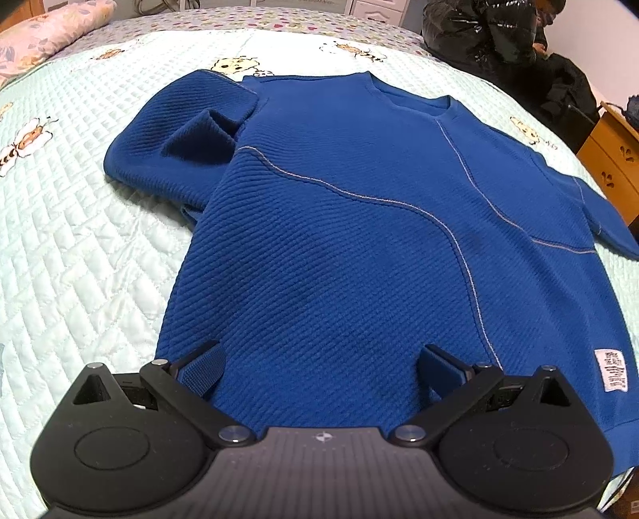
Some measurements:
Question: what is distance of pixel column 456, row 47 to the camera
No need to be exact. Reply in plain English.
Answer: Pixel column 456, row 47 has a depth from the camera of 66 centimetres.

Question: Which is closer to the camera if you compare pixel column 412, row 130 and pixel column 297, row 282? Reply in plain English.
Answer: When pixel column 412, row 130 and pixel column 297, row 282 are compared by distance to the camera, the closer is pixel column 297, row 282.

Question: Quick check: how far is pixel column 152, row 177 from pixel column 294, row 414? No need to be exact. Reply in plain English.
Answer: distance from pixel column 152, row 177 to pixel column 294, row 414 is roughly 17 centimetres

